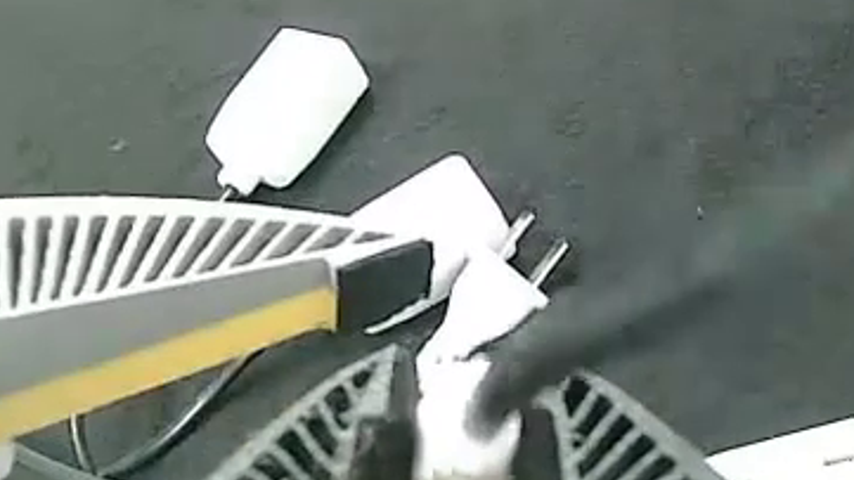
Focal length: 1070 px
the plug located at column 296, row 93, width 1.4 inches
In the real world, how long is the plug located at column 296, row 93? 2.3 inches
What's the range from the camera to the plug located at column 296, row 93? 13.0 inches
